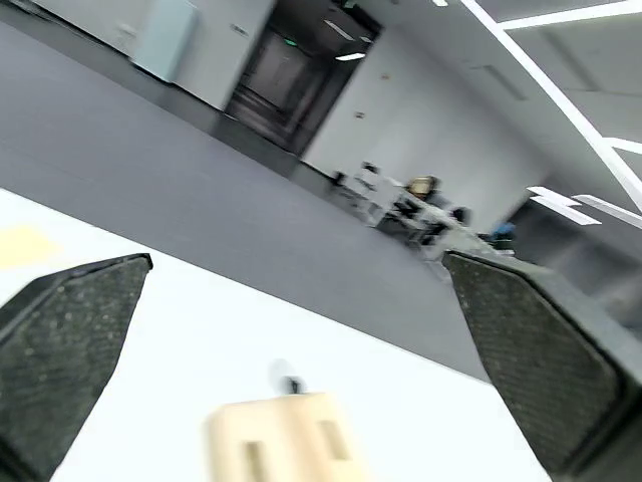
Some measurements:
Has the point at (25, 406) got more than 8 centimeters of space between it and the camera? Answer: No
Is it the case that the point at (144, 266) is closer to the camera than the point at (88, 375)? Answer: No
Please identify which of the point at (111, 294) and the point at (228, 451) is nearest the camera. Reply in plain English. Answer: The point at (111, 294).
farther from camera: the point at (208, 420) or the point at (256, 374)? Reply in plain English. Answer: The point at (256, 374) is more distant.
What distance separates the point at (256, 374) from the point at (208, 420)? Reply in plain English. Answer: ~7.5 centimeters
